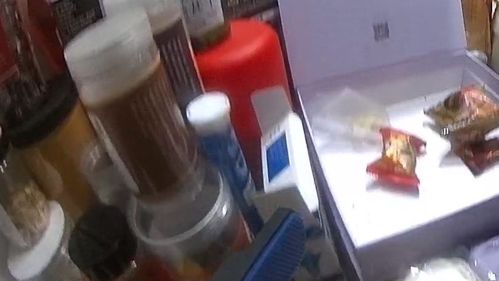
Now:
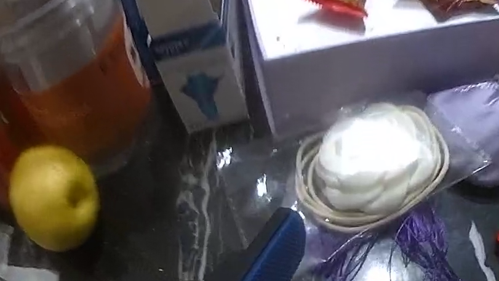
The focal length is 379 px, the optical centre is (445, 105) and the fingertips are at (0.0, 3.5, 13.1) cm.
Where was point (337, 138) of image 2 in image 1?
out of view
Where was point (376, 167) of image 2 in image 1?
out of view
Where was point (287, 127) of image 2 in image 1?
[372, 278]
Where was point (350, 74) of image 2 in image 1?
[414, 244]
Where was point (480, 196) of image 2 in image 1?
out of view
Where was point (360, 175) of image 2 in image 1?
out of view
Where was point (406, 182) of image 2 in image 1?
out of view
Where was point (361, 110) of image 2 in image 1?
[424, 267]
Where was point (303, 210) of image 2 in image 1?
out of view
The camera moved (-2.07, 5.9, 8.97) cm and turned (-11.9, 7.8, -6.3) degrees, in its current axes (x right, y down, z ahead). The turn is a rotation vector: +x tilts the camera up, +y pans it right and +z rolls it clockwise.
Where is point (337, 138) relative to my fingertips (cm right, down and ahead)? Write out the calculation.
Match in image 1: out of view, so can't triangulate
Depth by eye ≈ 18.4 cm
Right of the camera ≈ -5.4 cm
Down from the camera ≈ 1.6 cm
Offset = (right, down, depth) - fingertips = (-5.4, 1.6, 18.4) - (0.0, 3.5, 13.1) = (-5.4, -1.9, 5.3) cm
Between the fingers? no
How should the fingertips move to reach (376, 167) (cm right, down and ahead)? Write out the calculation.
Match in image 1: out of view, so can't triangulate
Depth by eye ≈ 17.5 cm
Right of the camera = (x - centre x) · depth / focal length = (376 - 445) · 17.5 / 379 = -3.2 cm
Down from the camera = (y - centre y) · depth / focal length = (167 - 105) · 17.5 / 379 = 2.9 cm
Offset = (right, down, depth) - fingertips = (-3.2, 2.9, 17.5) - (0.0, 3.5, 13.1) = (-3.2, -0.6, 4.4) cm
Between the fingers? no
